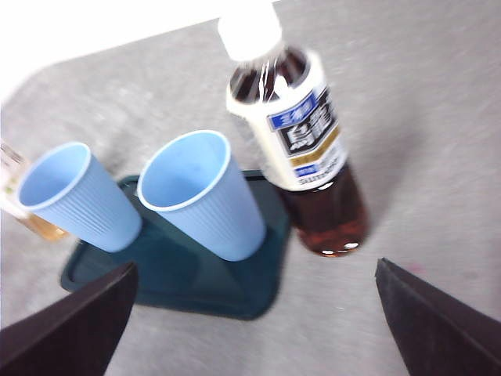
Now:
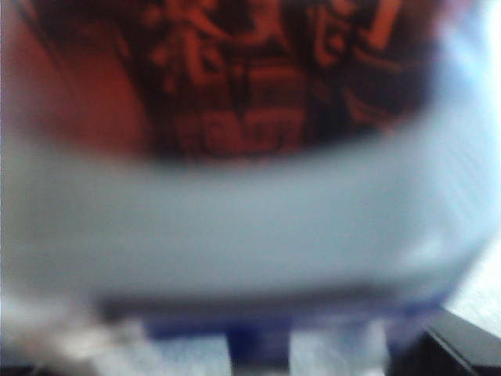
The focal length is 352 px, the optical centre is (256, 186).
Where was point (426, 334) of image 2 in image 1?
on the gripper
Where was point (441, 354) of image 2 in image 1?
on the gripper
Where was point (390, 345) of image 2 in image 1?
on the gripper
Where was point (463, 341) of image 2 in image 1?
on the gripper
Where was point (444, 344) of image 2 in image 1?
on the gripper
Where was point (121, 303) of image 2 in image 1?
on the gripper
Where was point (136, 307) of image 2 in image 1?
on the gripper
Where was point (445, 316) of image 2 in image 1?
on the gripper
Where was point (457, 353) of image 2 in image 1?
on the gripper
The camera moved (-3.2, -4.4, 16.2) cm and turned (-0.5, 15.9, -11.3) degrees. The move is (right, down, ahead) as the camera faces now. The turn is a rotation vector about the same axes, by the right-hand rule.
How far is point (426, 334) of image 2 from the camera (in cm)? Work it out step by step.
Same point in image 1: it moves with the camera, so can't triangulate
Estimated depth ≈ 8.1 cm
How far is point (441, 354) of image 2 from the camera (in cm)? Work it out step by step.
Same point in image 1: it moves with the camera, so can't triangulate
Estimated depth ≈ 7.4 cm
